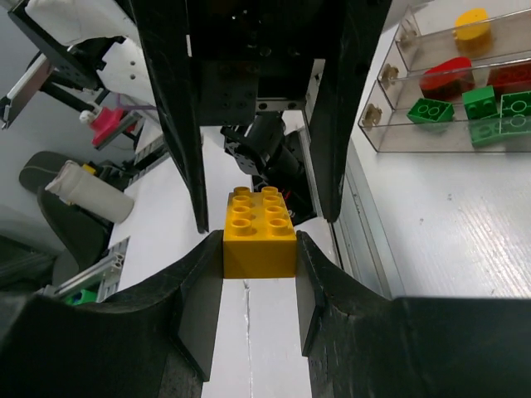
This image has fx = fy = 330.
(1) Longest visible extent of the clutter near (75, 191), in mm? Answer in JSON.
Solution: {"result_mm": 188}
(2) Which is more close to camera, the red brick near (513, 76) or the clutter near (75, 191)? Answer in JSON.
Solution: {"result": "red brick"}
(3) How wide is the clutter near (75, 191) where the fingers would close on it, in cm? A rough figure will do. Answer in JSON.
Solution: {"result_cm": 8}
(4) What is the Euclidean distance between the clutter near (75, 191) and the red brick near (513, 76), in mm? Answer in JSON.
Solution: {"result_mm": 853}
